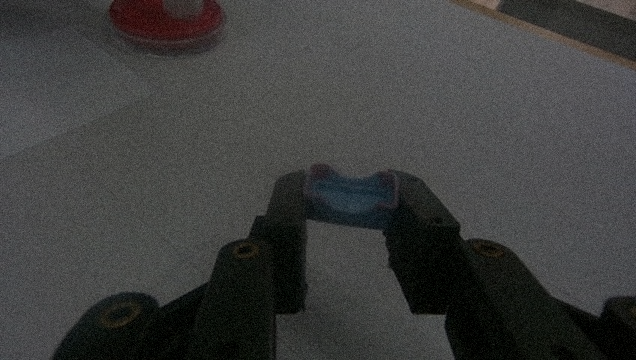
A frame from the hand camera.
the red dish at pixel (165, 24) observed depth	21.8 cm.
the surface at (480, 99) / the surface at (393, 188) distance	19.8 cm.
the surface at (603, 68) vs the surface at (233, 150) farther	The surface at (603, 68).
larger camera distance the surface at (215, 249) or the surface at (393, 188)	The surface at (215, 249).
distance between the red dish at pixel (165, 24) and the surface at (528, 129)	25.8 cm.
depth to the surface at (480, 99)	24.1 cm.
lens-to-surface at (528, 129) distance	22.5 cm.
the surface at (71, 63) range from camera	20.0 cm.
